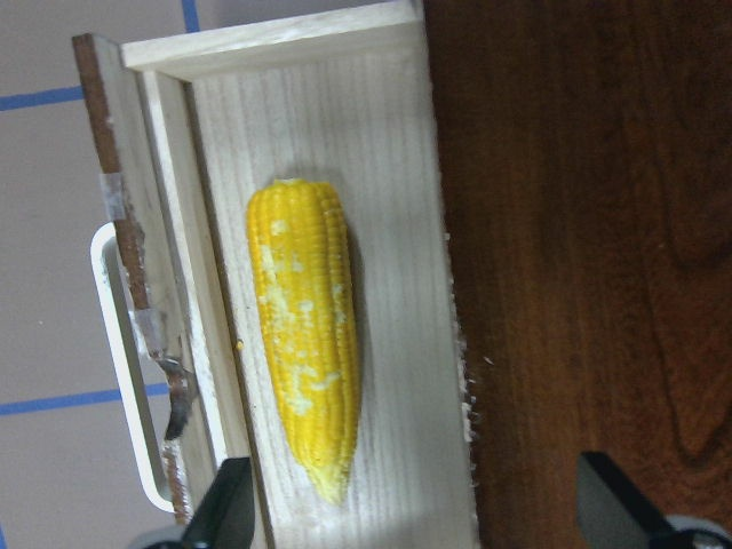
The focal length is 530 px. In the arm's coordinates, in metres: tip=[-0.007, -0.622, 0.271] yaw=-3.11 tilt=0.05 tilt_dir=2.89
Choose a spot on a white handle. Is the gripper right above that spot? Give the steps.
White handle: at (105, 260)
Where the gripper would land: (380, 342)
Gap right in the image ≈ -0.142 m
Gap up in the image ≈ 0.056 m
Image right, in the arm's axes = (cos(yaw), sin(yaw)) = (cos(-3.11), sin(-3.11)) = (-1.000, -0.032)
Image up, in the arm's axes = (-sin(yaw), cos(yaw)) = (0.032, -1.000)
Move = gap right × image right + gap up × image up = -0.142 × (-1.000, -0.032) + 0.056 × (0.032, -1.000) = (0.144, -0.051) m
New position = tip + move = (-0.007, -0.622) + (0.144, -0.051) = (0.137, -0.673) m
Length of the move = √(0.144² + (-0.051)²) = 0.153 m
Lined up (within 0.02 m)? 0.153 ≥ 0.02, so no
